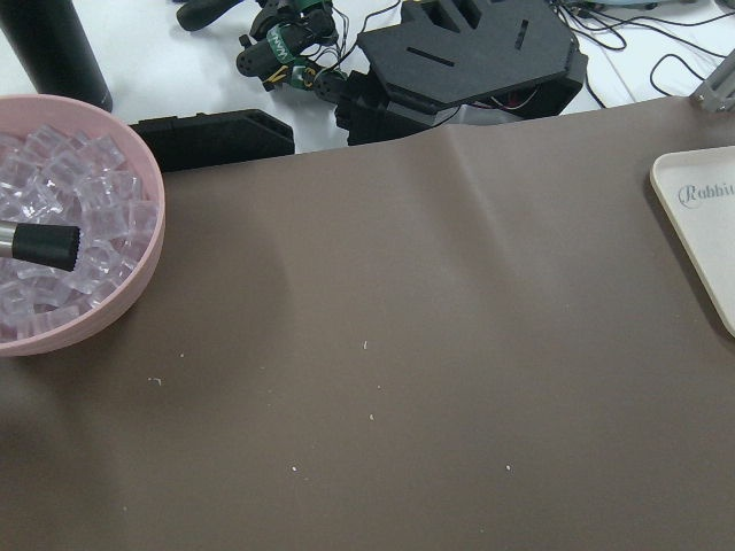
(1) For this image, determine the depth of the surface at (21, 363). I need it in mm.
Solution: About 402 mm
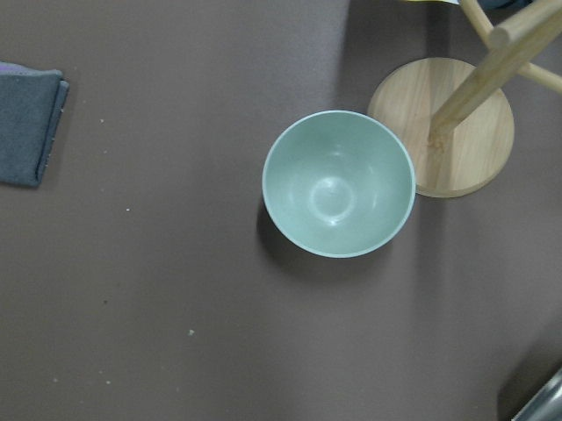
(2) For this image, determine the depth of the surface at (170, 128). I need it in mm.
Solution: About 425 mm
